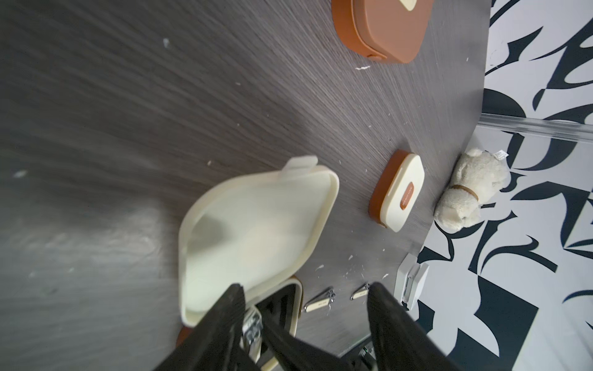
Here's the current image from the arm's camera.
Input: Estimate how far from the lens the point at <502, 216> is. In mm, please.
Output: 649 millimetres
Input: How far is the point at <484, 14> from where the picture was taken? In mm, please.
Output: 400 millimetres
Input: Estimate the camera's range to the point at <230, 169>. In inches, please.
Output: 5.3 inches
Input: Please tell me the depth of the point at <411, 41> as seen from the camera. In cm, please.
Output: 18.5 centimetres
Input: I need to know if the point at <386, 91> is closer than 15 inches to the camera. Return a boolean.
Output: true
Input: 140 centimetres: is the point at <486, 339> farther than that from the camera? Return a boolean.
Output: false
